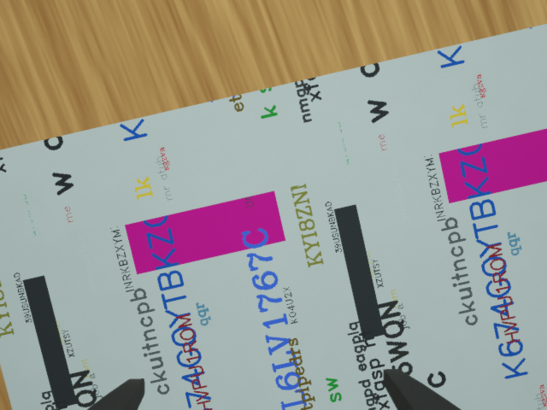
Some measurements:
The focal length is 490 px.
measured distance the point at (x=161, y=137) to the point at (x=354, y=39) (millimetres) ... 98
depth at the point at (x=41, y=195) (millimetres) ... 223
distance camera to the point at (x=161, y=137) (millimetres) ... 222
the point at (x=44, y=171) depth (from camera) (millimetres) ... 223
